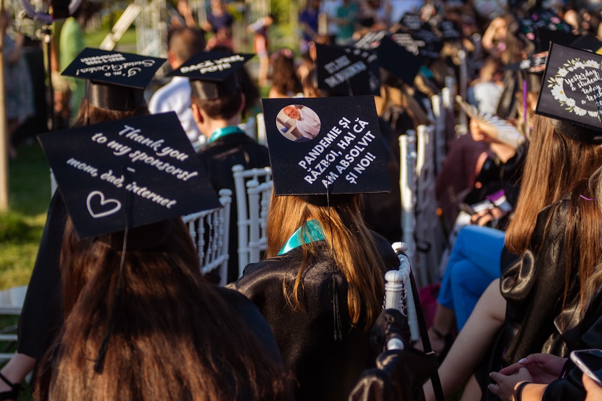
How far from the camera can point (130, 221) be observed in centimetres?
150

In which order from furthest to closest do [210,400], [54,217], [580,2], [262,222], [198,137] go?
[580,2] > [198,137] > [262,222] > [54,217] > [210,400]

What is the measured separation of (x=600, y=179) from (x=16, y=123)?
1006 centimetres

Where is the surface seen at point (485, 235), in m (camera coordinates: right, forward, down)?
(0.96, 3.65, 0.18)

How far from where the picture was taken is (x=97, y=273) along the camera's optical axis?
5.13ft

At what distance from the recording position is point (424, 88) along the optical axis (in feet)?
25.4

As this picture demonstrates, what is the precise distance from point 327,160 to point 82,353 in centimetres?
93

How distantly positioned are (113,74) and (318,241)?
61.4 inches

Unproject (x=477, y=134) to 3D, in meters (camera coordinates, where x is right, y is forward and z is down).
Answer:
(1.09, 4.34, -0.41)

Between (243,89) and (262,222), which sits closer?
(262,222)

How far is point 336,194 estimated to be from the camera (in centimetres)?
217

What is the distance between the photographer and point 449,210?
599 cm

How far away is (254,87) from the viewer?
7.03 meters

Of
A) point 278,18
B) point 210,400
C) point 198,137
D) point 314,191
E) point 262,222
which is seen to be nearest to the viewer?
point 210,400

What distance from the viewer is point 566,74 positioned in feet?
8.68

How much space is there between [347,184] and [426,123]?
4.04 metres

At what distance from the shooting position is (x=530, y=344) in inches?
102

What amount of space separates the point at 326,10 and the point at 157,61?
14.8 m

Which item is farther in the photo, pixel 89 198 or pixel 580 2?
pixel 580 2

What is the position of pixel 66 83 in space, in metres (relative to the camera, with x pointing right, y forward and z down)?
(-3.48, 10.46, -1.74)

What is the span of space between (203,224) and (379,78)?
1984mm

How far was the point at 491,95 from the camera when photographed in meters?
7.75
